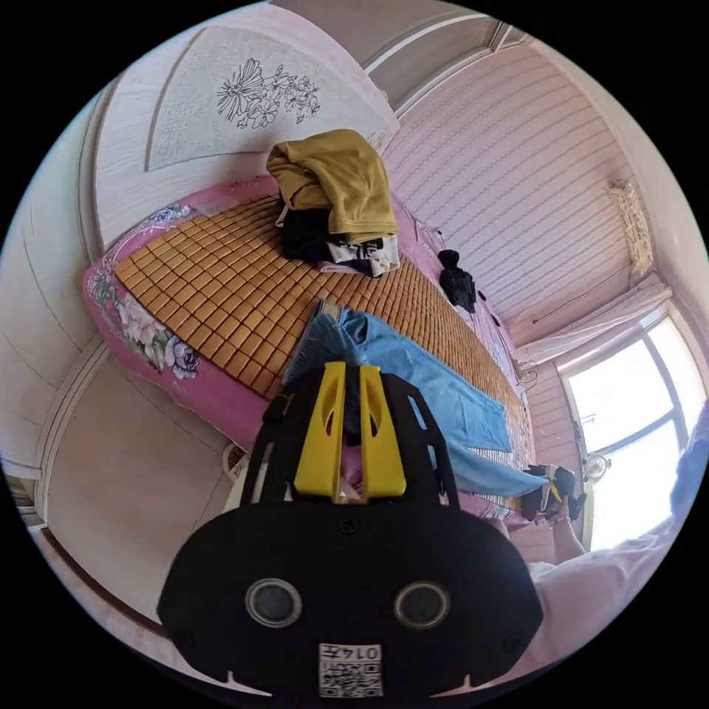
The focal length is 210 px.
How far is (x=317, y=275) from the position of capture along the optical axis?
0.452 meters

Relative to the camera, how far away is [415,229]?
126.5cm

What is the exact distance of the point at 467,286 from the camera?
1145 millimetres

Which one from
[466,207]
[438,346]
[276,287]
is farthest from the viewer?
[466,207]

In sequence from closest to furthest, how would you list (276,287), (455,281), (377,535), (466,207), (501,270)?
(377,535), (276,287), (455,281), (466,207), (501,270)

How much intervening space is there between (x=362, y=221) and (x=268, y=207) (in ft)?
0.994

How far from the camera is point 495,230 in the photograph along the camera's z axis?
4.589 ft

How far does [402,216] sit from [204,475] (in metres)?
1.775

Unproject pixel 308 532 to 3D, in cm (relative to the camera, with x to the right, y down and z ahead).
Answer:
(-1.3, 4.5, 4.3)

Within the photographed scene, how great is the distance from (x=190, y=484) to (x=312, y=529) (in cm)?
77.3

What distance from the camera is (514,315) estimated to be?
1930mm

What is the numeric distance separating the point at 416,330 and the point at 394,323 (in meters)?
0.101

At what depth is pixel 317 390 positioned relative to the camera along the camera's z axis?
0.318ft

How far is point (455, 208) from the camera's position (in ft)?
4.605

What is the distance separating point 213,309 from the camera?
0.920 ft

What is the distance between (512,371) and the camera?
141.5 cm

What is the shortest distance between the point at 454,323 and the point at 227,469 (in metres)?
1.091

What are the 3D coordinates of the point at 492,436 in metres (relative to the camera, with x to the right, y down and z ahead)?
(0.537, 0.297, 0.697)

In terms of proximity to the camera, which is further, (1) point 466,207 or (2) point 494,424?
(1) point 466,207

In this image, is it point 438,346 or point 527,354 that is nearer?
point 438,346

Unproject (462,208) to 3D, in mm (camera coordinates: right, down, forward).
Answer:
(915, -1324, 1380)

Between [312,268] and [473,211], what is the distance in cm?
180.0

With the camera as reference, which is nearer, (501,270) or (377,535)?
(377,535)
